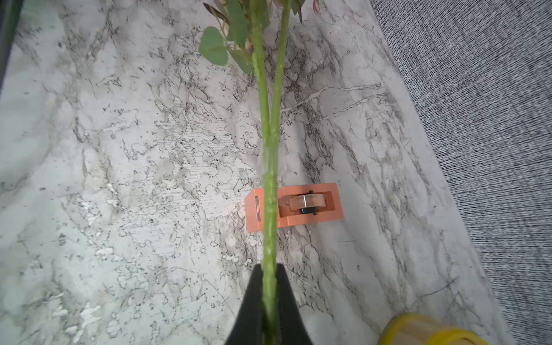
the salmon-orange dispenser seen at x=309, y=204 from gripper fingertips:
14.4 cm
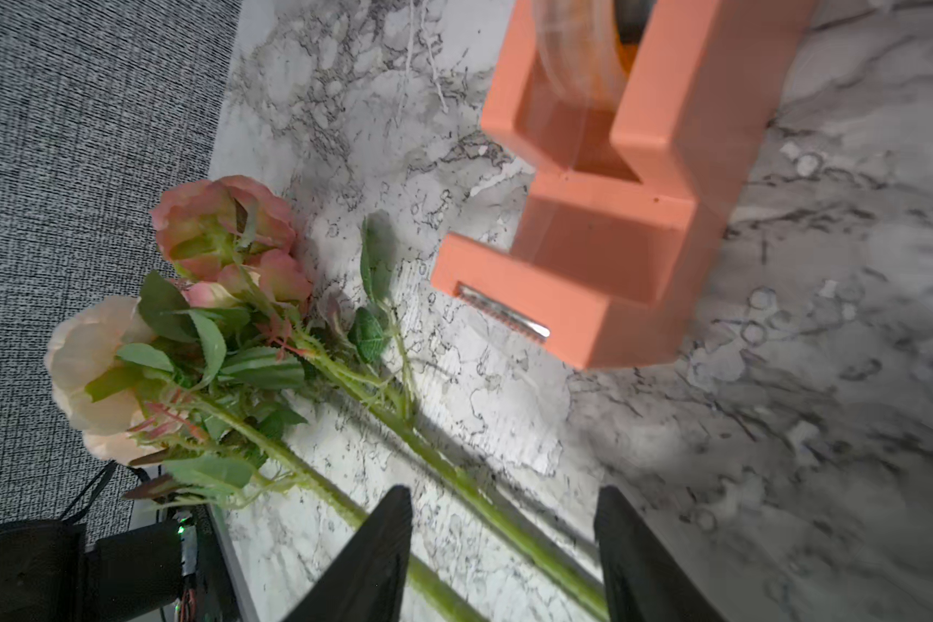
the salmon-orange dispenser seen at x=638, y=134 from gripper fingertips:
8.7 cm
